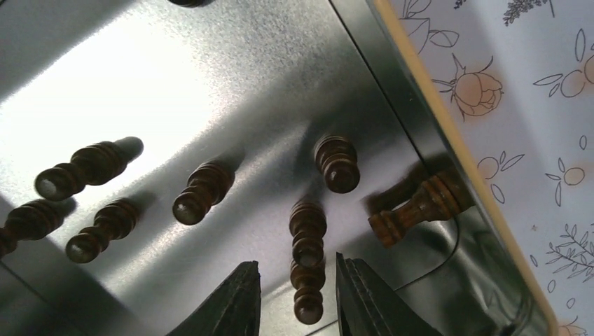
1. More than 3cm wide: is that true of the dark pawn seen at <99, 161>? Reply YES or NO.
NO
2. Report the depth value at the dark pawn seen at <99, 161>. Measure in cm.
11.2cm
